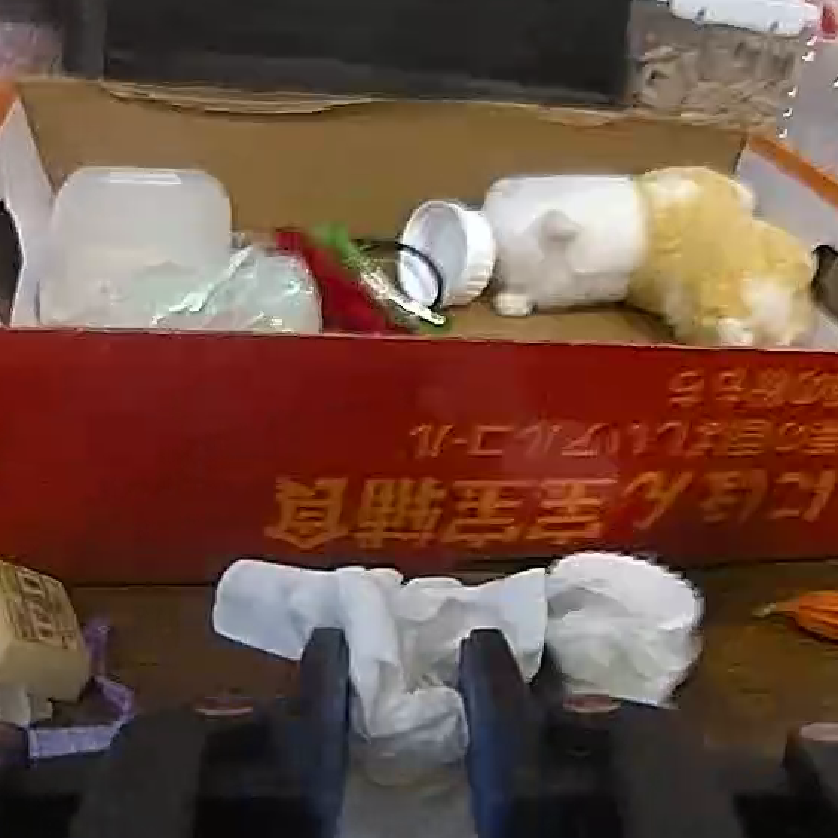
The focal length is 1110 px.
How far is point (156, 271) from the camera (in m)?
0.352
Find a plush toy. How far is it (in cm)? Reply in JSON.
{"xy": [728, 278], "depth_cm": 39.1}
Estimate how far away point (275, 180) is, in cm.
44.6
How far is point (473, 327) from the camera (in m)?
0.418
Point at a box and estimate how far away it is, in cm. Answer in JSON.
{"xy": [76, 452], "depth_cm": 23.6}
